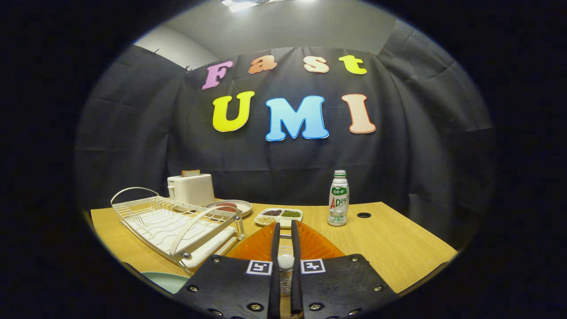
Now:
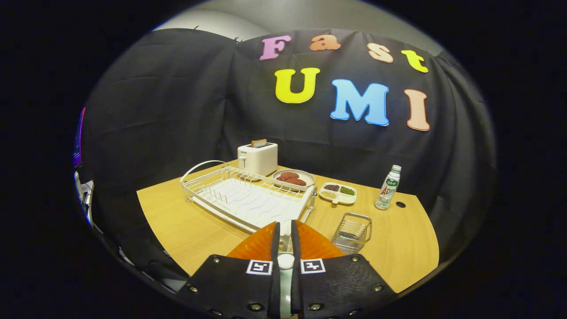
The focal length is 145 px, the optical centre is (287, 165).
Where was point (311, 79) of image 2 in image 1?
[246, 103]
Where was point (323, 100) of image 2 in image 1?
[258, 123]
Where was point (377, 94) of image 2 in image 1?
[312, 106]
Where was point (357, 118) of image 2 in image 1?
[293, 135]
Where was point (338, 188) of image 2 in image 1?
[280, 212]
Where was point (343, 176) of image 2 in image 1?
[290, 201]
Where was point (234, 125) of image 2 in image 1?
[175, 160]
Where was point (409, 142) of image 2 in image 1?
[356, 148]
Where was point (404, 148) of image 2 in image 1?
[352, 156]
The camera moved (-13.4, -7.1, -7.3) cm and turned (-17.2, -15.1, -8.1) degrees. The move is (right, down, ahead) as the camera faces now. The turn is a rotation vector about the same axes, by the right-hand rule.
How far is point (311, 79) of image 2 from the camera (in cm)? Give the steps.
In image 1: (246, 103)
Lens distortion: too large to triangulate
Depth ≈ 74.2 cm
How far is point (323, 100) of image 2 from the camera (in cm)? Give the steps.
In image 1: (258, 123)
Lens distortion: too large to triangulate
Depth ≈ 76.0 cm
